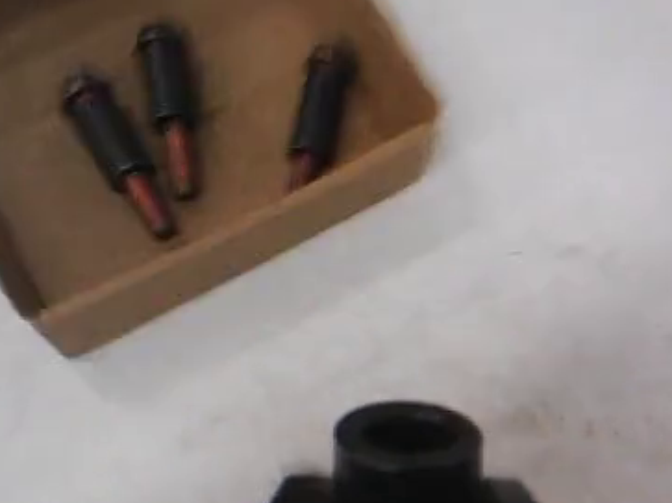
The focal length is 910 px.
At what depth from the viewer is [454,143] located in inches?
15.33

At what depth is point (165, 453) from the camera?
12.84 inches

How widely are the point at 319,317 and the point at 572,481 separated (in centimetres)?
11.3

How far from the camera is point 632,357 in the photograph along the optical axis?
0.351 m

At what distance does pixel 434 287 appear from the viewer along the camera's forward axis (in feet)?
1.181

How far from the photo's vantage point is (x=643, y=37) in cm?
41.7

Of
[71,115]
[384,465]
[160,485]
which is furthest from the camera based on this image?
[71,115]

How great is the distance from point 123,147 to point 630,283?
0.208m

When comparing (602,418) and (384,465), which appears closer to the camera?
(384,465)

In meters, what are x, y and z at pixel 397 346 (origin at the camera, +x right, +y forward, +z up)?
(0.023, 0.348, -0.037)

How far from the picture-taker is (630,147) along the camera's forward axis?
1.287 feet

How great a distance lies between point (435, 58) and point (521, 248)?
0.322ft

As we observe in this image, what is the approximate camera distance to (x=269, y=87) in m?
0.394

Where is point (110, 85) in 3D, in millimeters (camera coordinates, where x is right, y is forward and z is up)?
(-90, 374, 66)

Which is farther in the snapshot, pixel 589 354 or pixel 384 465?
pixel 589 354

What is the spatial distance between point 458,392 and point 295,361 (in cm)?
6.3

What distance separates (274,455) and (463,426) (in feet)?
0.747

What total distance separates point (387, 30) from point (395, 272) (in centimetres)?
9.3

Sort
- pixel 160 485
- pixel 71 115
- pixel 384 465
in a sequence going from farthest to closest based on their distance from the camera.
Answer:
1. pixel 71 115
2. pixel 160 485
3. pixel 384 465

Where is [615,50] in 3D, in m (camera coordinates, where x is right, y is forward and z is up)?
(0.127, 0.413, 0.091)

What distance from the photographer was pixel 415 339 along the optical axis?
35.0cm

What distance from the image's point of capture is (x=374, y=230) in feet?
1.214

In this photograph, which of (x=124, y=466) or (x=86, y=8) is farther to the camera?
(x=86, y=8)
